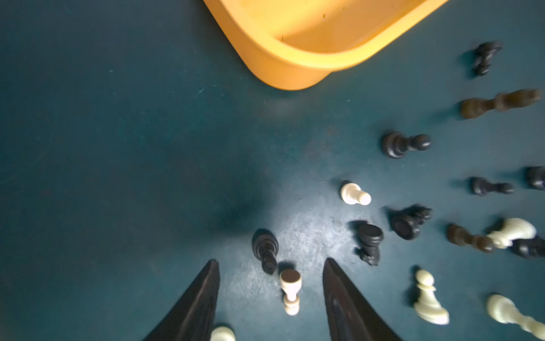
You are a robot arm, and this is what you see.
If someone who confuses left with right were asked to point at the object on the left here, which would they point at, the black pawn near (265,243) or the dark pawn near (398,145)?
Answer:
The dark pawn.
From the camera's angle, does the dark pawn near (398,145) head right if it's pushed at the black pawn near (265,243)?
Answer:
No.
